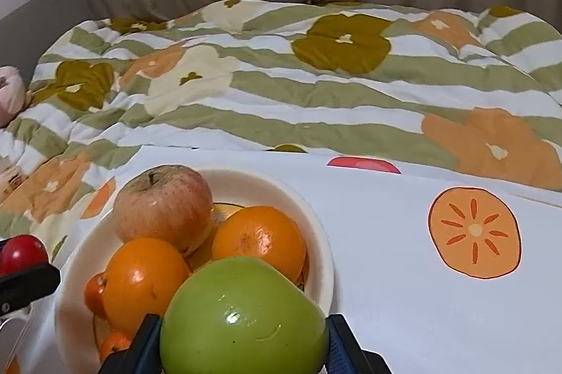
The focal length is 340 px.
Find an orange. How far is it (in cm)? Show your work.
Pixel: (260, 230)
Opposite edges: (219, 226), (306, 251)
Size in pixels = √((306 − 219)² + (251 − 226)²) = 91 px
True size ≈ 5.5 cm
Distance from the camera = focal length × true size ÷ size in pixels = 340 × 5.5 ÷ 91 = 20.5 cm
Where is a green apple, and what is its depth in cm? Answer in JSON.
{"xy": [245, 342], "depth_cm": 8.8}
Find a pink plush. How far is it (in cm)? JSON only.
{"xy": [0, 99], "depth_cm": 72.8}
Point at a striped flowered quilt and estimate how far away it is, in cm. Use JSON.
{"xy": [489, 94], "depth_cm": 49.6}
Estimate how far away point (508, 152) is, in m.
0.435
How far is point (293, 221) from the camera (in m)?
0.204
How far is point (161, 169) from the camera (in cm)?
23.3
